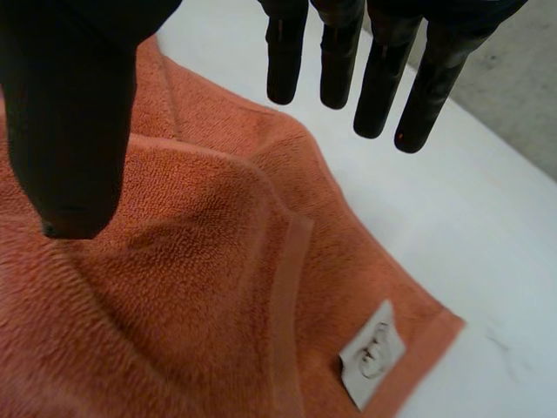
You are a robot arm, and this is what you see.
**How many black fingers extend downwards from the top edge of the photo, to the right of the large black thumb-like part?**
Four

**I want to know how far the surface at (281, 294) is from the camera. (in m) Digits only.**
0.182

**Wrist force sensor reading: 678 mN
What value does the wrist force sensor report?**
The wrist force sensor reports a value of 678 mN.

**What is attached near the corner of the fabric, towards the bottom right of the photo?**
A small white label

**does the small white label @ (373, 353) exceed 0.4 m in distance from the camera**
No

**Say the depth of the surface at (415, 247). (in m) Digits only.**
0.265

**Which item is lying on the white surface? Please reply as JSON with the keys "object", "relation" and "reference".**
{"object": "orange towel-like cloth", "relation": "on", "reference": "white surface"}

